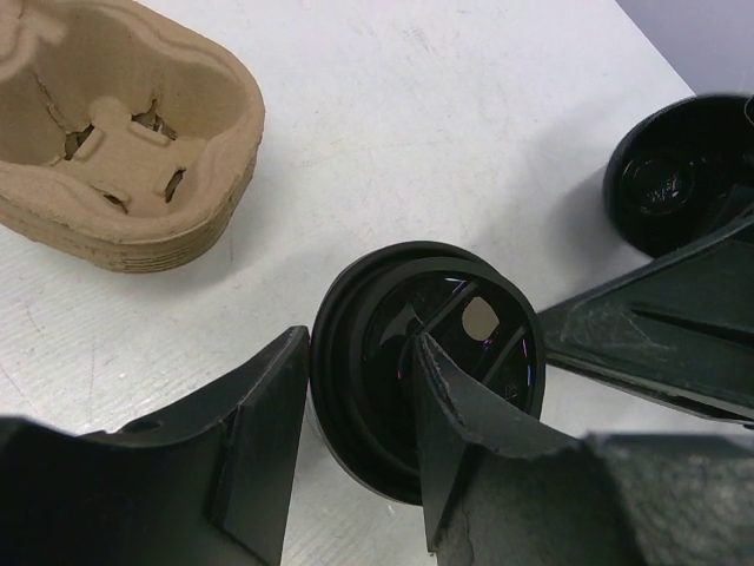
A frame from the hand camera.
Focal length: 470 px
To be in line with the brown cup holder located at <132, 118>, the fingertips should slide 115 mm to the left.
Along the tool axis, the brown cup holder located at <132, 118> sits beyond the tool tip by 123 mm.
